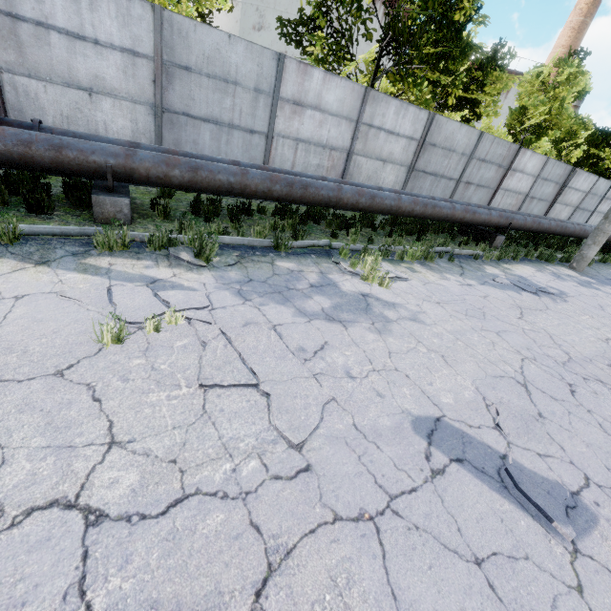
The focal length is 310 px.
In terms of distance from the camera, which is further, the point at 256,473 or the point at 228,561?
the point at 256,473

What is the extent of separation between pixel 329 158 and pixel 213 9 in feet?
23.7

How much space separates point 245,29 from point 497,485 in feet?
274

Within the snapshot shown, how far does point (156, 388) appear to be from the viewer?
2758 millimetres

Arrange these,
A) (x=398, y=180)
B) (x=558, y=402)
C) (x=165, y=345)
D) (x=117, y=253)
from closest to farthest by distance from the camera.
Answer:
(x=165, y=345)
(x=558, y=402)
(x=117, y=253)
(x=398, y=180)

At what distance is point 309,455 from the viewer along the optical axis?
253 cm

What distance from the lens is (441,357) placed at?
4.28m

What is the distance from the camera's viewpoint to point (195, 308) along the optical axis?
3906 mm

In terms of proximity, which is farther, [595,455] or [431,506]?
[595,455]

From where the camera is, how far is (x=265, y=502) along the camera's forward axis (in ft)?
7.05

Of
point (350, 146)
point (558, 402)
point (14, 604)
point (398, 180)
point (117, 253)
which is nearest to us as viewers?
point (14, 604)

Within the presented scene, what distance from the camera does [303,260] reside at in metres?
6.22

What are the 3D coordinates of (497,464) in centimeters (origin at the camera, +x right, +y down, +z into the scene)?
(183, 151, 290)

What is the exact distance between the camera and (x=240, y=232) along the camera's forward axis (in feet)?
20.6

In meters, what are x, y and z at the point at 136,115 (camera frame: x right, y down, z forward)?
(-4.00, -4.50, 7.21)

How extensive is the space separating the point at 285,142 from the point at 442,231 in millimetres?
6781

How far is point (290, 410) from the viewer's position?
9.30 feet

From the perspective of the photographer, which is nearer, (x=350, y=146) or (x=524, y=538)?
(x=524, y=538)

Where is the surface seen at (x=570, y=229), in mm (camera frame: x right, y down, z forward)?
(11856, -3397, 13672)

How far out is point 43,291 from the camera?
3541 mm

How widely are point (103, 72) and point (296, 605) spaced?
935cm

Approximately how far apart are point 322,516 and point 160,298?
3.09 meters

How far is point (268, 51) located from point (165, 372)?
28.0 feet
